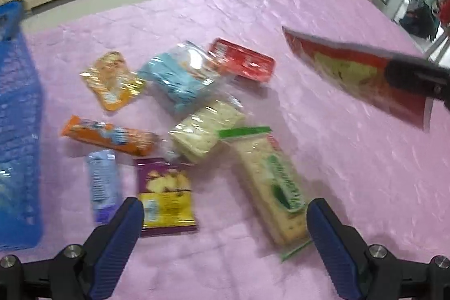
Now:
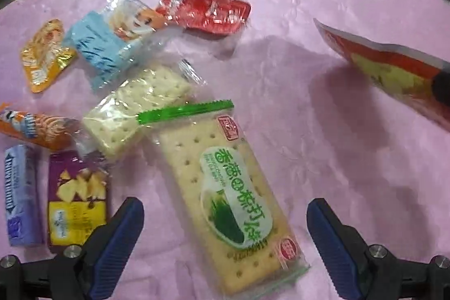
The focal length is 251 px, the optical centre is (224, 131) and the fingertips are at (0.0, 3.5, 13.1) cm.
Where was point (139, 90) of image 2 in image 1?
[211, 115]
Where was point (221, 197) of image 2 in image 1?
[276, 182]
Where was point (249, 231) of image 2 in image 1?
[294, 203]
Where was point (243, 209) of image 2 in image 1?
[289, 190]
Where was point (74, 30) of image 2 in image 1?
[151, 66]
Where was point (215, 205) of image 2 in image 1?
[273, 187]
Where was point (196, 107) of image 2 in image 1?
[250, 129]
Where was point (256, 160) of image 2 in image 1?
[290, 163]
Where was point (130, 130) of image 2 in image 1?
[212, 142]
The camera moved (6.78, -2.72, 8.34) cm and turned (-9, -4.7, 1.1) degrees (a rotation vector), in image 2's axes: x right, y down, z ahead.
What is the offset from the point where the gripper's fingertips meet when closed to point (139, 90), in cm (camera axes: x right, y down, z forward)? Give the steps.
Same point in image 1: (211, 115)
Lens distortion: small
Without the rotation = (211, 115) rotated by (9, 4.7, -1.1) degrees = (231, 75)
Disparity in x = 231 - 139 = 92 px
Pixels from centre = 231 - 224 = 7 px
Depth = (focal length * move right - pixels from centre * move ahead) / disparity = (251 * 6.78 - 7 * 8.34) / 92 = (1701.78 - 58.38) / 92 = 1643.4 / 92 = 17.9 cm
Right of the camera ≈ -6.3 cm
Down from the camera ≈ -3.1 cm
From the fingertips = (right, down, depth) - fingertips = (-6.3, -3.1, 17.9) - (0.0, 3.5, 13.1) = (-6.3, -6.6, 4.8) cm
Between the fingers? no
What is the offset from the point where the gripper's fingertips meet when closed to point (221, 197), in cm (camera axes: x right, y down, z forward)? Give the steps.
Same point in image 1: (276, 182)
Lens distortion: small
Without the rotation = (276, 182) rotated by (9, 4.7, -1.1) degrees = (297, 141)
Disparity in x = 297 - 221 = 76 px
Pixels from centre = 297 - 224 = 73 px
Depth = (focal length * move right - pixels from centre * move ahead) / disparity = (251 * 6.78 - 73 * 8.34) / 76 = (1701.78 - 608.82) / 76 = 1092.96 / 76 = 14.4 cm
Right of the camera = (x - centre x) * depth / focal length = (221 - 224) * 14.4 / 251 = -0.2 cm
Down from the camera = (y - centre y) * depth / focal length = (197 - 131) * 14.4 / 251 = 3.8 cm
From the fingertips = (right, down, depth) - fingertips = (-0.2, 3.8, 14.4) - (0.0, 3.5, 13.1) = (-0.2, 0.3, 1.3) cm
Between the fingers? maybe
